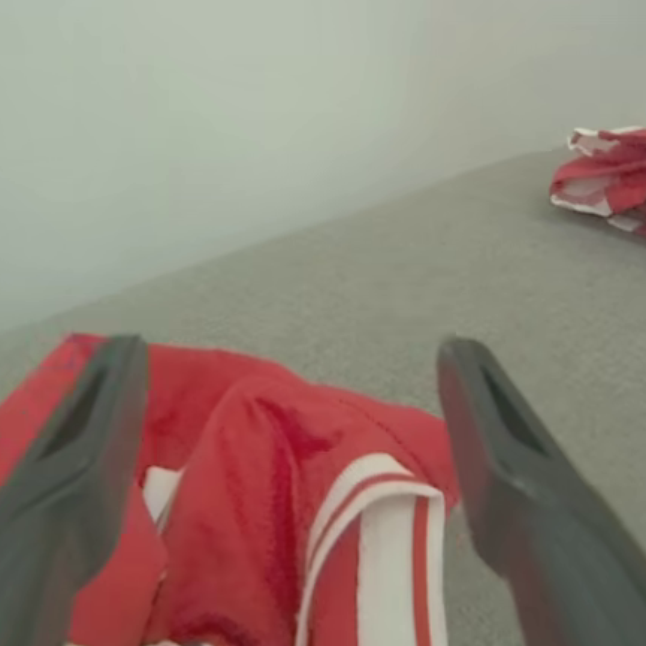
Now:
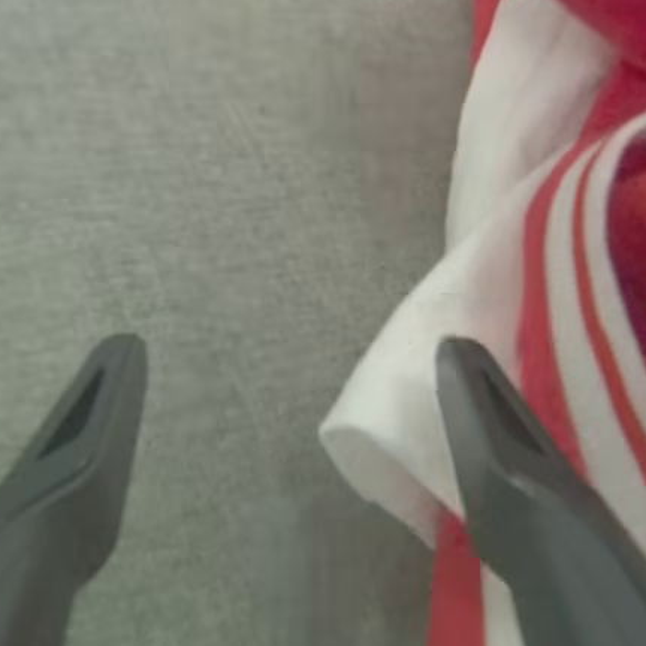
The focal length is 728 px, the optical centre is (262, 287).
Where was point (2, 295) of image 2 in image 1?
out of view
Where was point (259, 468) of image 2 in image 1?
out of view
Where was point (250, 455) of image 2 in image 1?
out of view
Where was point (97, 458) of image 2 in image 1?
on the gripper
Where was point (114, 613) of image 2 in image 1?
out of view
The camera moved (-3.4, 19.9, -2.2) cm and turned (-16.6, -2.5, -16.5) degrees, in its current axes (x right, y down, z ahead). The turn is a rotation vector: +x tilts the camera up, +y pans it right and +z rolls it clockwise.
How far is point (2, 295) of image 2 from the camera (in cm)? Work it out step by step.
In image 1: out of view, so can't triangulate
Estimated depth ≈ 12.1 cm
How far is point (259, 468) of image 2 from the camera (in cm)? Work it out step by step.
In image 1: out of view, so can't triangulate
Estimated depth ≈ 11.8 cm
